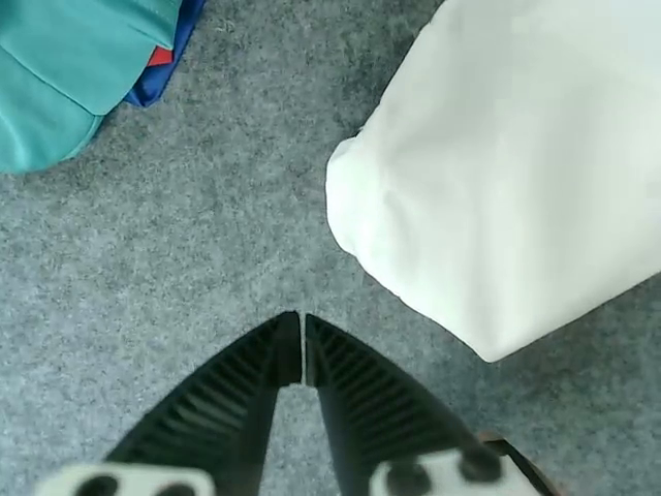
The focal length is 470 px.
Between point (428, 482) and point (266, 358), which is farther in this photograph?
point (266, 358)

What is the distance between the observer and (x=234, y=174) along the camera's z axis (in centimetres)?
20.3

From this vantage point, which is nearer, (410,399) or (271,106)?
(410,399)

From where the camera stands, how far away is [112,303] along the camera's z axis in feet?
0.754

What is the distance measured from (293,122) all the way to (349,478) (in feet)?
0.480

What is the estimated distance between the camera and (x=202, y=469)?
0.256 feet

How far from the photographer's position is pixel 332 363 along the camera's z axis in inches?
4.42

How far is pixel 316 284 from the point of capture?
216mm

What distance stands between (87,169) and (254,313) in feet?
0.315

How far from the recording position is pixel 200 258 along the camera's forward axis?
8.33 inches

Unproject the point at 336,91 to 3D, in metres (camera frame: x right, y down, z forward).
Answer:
(0.006, -0.062, 0.191)

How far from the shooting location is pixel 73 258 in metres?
0.220

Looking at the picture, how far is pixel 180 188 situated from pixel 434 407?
0.153 meters

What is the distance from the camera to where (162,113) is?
0.196 meters

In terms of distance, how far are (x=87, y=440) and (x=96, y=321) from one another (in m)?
0.074

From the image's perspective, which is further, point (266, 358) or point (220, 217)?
point (220, 217)

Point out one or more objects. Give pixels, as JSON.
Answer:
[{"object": "teal shirt", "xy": [72, 62]}]

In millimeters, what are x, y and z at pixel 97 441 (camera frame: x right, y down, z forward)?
(-121, 106, 256)
